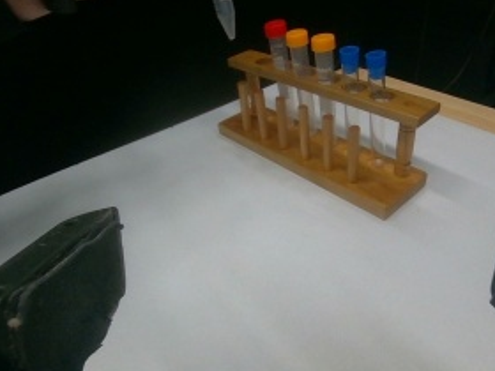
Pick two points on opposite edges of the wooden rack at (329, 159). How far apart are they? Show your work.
Actual span ≈ 10.3 cm
Opposite edges: (310, 178), (339, 74)
Apparent span = √((339 - 310)² + (178 - 74)²) = 108 px
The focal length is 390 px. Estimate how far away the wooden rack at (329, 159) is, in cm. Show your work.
Distance = focal length · actual span / apparent span = 390 · 10.3 / 108 = 37.2 cm
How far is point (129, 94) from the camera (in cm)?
102.7
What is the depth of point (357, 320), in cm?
26.2
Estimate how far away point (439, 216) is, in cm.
33.2
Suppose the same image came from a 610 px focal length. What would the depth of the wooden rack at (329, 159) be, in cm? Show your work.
Distance = focal length · actual span / apparent span = 610 · 10.3 / 108 = 58.2 cm
